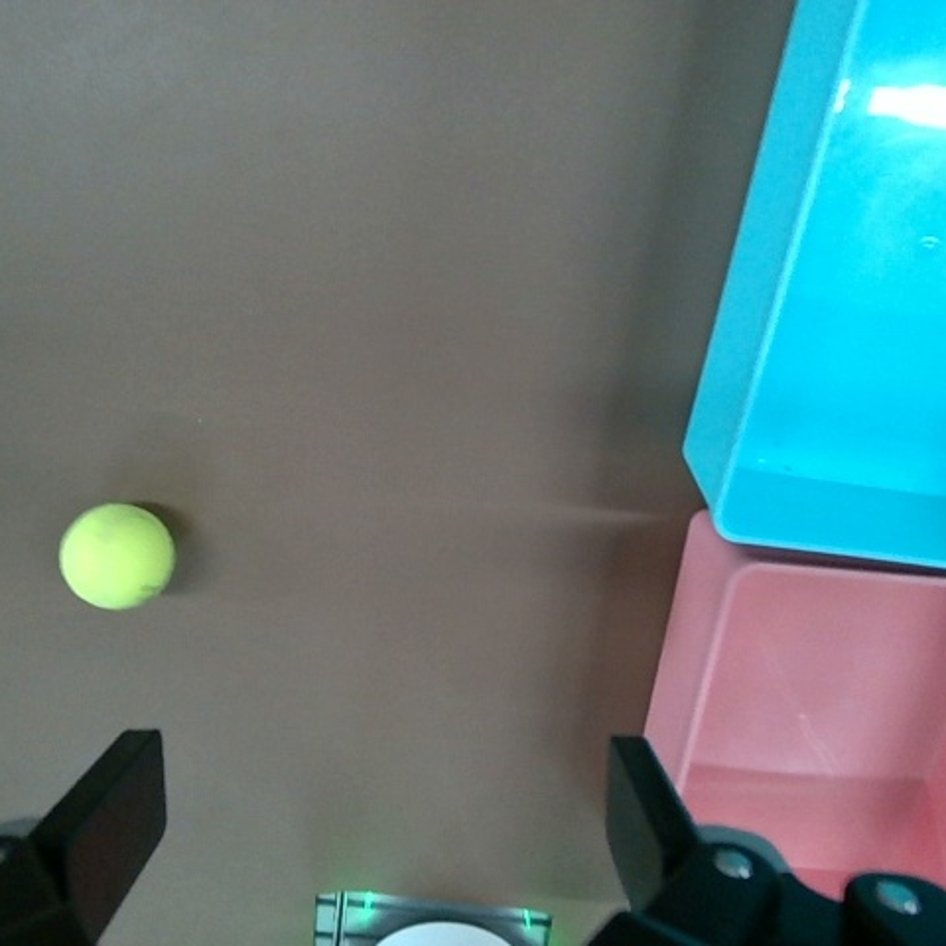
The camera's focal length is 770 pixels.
Does a forward move of 20 cm leave the gripper's fingertips short of the glossy cyan plastic bin @ (881,408)? Return a boolean. true
relative to the tennis ball, is the glossy cyan plastic bin @ (881,408) down or up in the photo up
The tennis ball is fixed in place; which horizontal direction should the glossy cyan plastic bin @ (881,408) be shifted to reach it? left
